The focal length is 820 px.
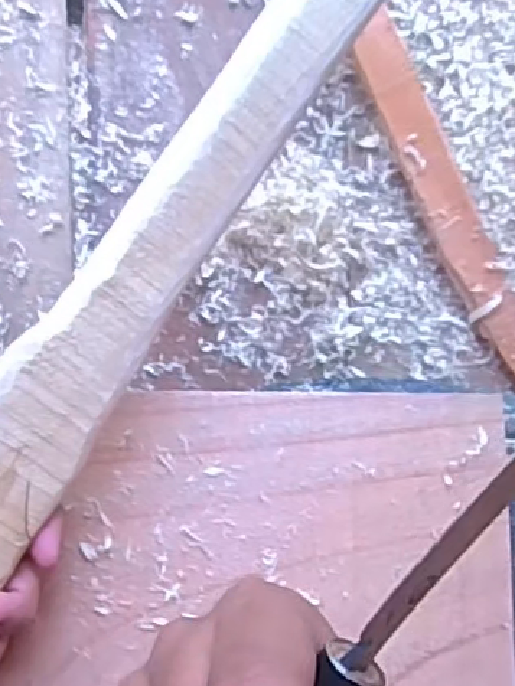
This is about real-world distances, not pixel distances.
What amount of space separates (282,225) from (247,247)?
26 mm

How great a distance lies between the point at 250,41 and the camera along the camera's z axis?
33.1 cm

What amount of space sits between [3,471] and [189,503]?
0.084 m

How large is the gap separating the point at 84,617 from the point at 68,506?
4.5 cm

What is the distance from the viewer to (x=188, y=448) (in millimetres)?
335

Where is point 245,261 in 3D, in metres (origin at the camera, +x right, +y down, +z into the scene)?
(-0.010, -0.053, 0.554)

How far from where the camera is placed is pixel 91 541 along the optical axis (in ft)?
1.057

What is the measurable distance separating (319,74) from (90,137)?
0.250m

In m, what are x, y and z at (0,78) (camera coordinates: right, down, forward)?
(-0.172, -0.176, 0.542)

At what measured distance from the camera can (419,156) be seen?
1.767 ft

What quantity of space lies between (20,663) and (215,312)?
11.39 inches

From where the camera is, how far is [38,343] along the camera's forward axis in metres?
0.285

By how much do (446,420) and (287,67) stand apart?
15.5 centimetres

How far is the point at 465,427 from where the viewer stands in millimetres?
354

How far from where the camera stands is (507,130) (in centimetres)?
57.4

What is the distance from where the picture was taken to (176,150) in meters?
0.314

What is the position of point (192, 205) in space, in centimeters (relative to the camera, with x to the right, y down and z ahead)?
(-2.5, -5.1, 31.4)

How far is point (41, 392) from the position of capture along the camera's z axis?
28.5 centimetres
